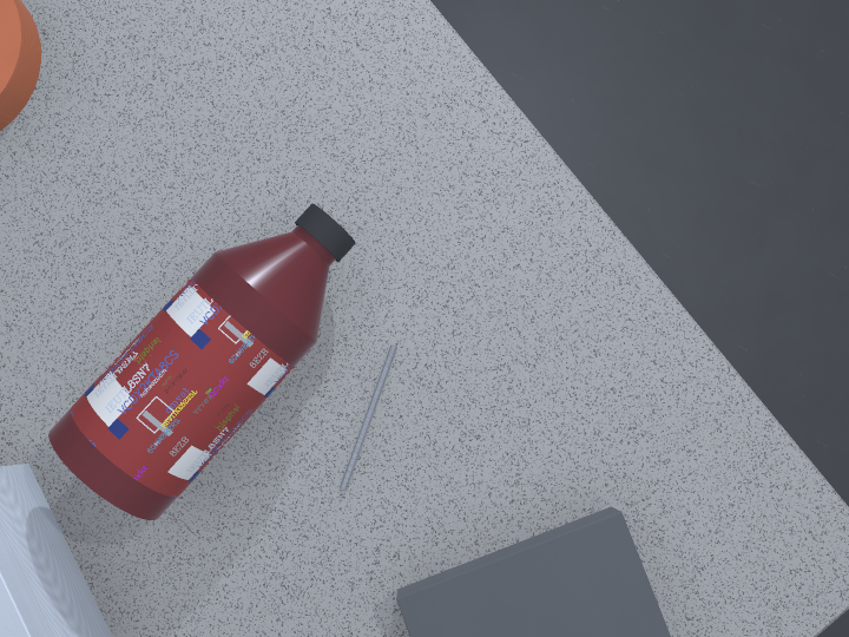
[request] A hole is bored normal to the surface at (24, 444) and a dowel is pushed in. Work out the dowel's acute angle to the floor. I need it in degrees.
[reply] 90
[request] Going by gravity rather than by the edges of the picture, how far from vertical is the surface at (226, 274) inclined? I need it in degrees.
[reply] 65
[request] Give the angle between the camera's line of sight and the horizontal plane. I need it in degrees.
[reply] 83
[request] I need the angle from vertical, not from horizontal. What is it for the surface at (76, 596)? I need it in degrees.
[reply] 0
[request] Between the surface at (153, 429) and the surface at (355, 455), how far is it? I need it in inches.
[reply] 4.3
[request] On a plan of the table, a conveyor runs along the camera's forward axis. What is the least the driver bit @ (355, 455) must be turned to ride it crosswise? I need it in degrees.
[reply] 71
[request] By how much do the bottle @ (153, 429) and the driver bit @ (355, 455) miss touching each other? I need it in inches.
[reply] 1.6
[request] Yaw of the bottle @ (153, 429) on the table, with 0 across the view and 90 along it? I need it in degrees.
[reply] 49
